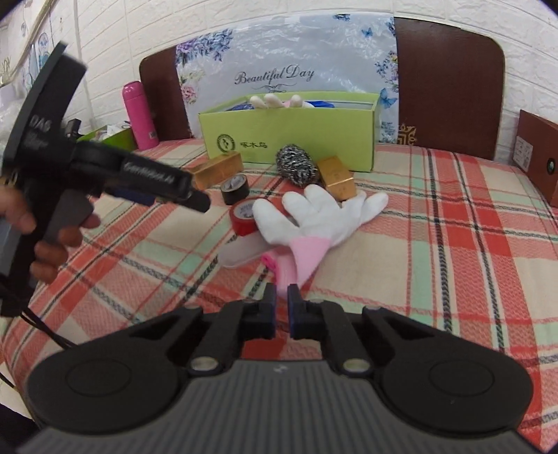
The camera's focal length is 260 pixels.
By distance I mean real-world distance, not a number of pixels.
[INFO] straight-line distance the spot at (239, 228) to the spot at (126, 133): 57.5 cm.
[INFO] straight-line distance the spot at (227, 326) to the spot at (393, 230): 21.8 cm.
[INFO] straight-line distance the spot at (93, 134) to the spot at (171, 427): 99.5 cm.
[INFO] distant one of the spot at (93, 134), the spot at (171, 427): The spot at (93, 134).
[INFO] the spot at (393, 230) camera depth: 24.6 cm.
[INFO] the spot at (126, 133) z distance from camera: 59.7 cm.
[INFO] shallower of the spot at (239, 228) and the spot at (191, 305): The spot at (191, 305).
